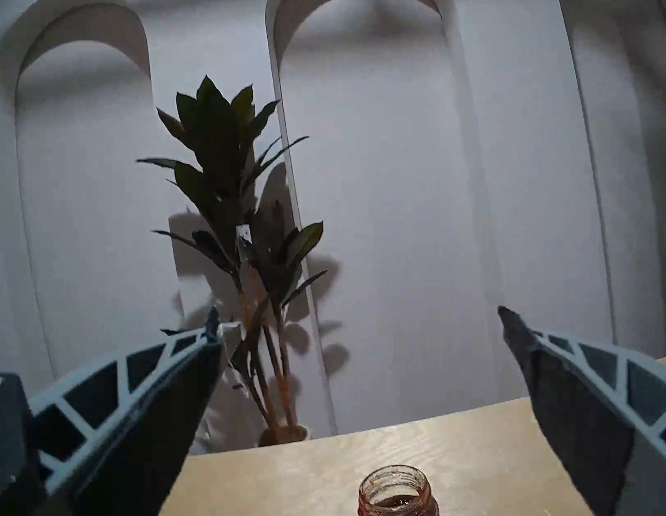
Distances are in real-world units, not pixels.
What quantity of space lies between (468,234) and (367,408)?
932 mm

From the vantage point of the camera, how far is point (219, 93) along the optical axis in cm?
122.4

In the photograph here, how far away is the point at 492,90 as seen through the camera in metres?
1.524

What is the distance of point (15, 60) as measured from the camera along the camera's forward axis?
65.99 inches

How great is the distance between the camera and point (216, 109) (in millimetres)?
1240

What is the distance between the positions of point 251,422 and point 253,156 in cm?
108.3

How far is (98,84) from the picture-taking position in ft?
5.702

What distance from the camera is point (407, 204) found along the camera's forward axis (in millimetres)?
1773

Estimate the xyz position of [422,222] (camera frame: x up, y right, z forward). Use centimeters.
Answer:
(15.5, 40.2, 177.8)

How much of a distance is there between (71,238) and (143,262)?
37.6cm

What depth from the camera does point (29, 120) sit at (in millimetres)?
1761

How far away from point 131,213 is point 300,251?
82.6 centimetres

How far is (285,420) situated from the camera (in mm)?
1626

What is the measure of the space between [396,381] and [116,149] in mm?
1656

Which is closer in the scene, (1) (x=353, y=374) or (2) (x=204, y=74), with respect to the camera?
(2) (x=204, y=74)

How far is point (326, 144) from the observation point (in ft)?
5.773

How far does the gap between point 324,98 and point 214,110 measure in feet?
2.137

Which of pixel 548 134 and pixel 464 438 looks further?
pixel 548 134

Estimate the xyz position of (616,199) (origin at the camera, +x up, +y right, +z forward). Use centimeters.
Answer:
(26.9, 139.2, 174.5)

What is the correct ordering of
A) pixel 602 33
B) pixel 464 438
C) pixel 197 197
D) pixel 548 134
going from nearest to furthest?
pixel 464 438 < pixel 197 197 < pixel 548 134 < pixel 602 33

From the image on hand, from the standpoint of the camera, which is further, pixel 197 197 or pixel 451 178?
pixel 451 178

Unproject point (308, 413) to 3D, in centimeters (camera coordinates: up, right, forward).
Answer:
(-64.2, -10.5, 167.5)

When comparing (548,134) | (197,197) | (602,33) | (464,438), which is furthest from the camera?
(602,33)
